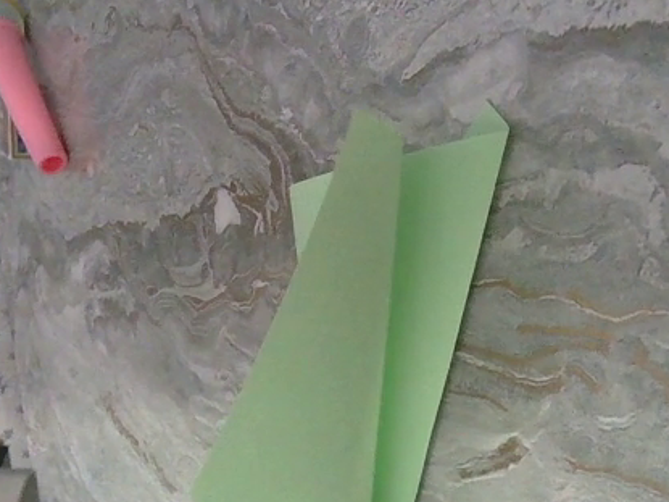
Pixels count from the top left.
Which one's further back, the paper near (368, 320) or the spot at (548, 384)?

The paper near (368, 320)

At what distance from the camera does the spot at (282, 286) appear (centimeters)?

Around 22.9 cm

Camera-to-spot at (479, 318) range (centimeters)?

Around 15.9 cm

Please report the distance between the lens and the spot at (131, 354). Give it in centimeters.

Around 36.4 cm

